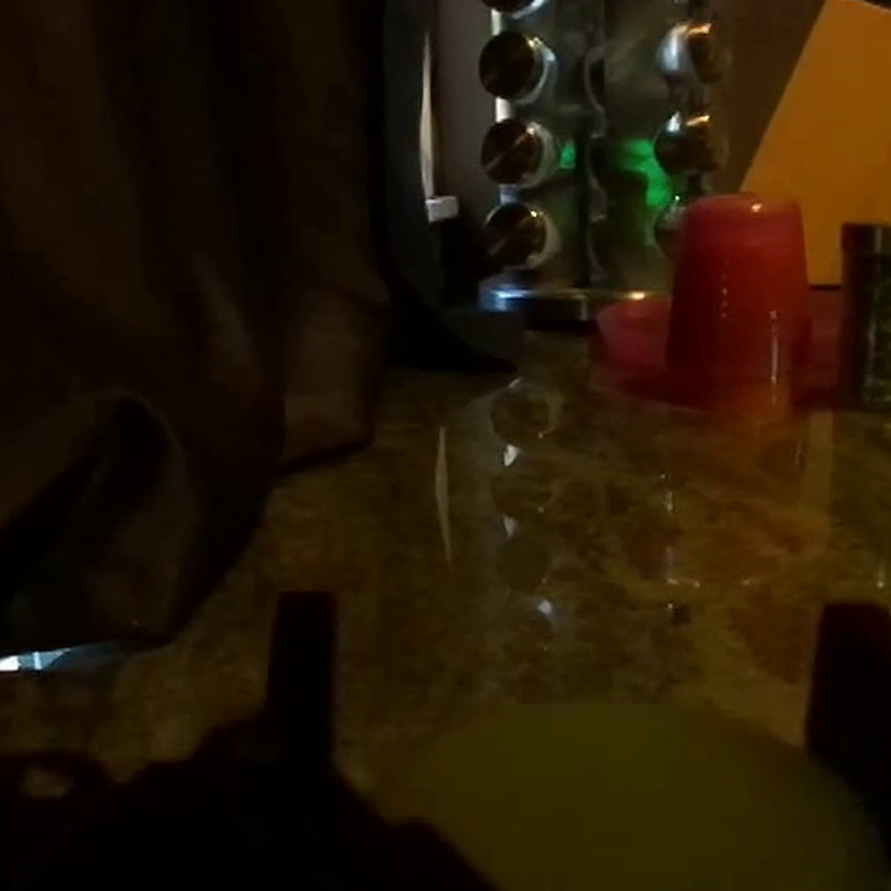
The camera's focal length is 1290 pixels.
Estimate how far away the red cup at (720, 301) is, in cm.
64.5
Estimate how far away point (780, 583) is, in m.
0.430
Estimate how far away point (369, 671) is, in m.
0.384
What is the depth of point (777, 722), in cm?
33.4
